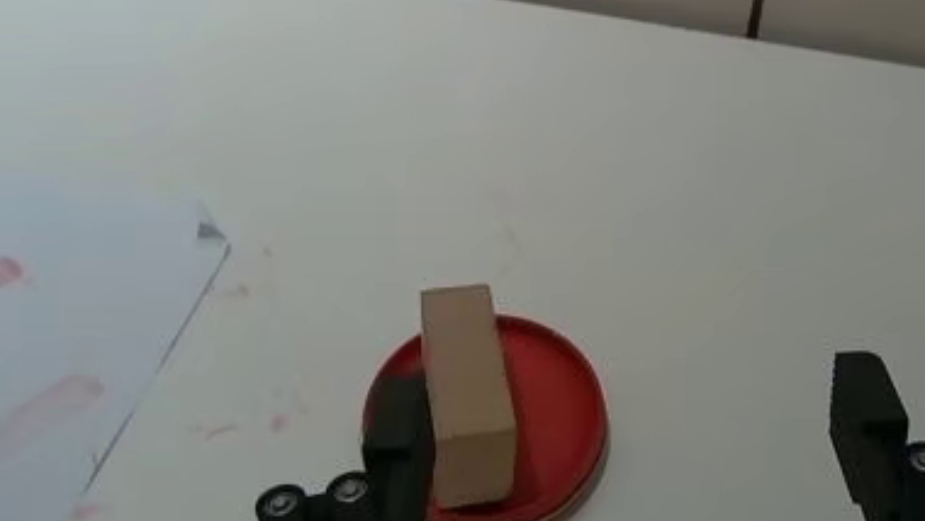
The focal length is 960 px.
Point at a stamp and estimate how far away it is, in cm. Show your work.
Location: (463, 388)
Endpoints: (462, 288), (478, 504)
Apparent size = sqrt((478 - 462)^2 + (504 - 288)^2) = 217 px
Real size ≈ 5.3 cm
Distance from the camera = focal length * real size / apparent size = 960 * 5.3 / 217 = 23.4 cm
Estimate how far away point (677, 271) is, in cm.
31.4
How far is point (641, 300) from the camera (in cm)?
30.5
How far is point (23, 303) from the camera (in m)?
0.282
